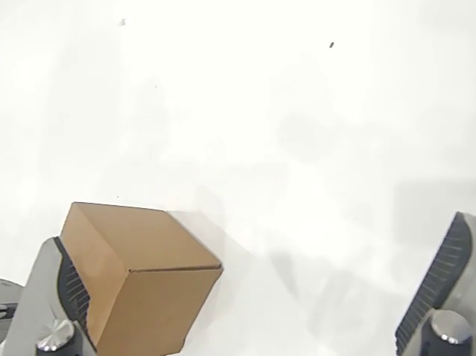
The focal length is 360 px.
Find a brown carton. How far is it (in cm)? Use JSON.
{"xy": [148, 278], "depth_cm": 20.7}
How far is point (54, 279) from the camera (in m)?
0.097
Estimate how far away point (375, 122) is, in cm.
20.6
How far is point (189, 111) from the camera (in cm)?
29.8
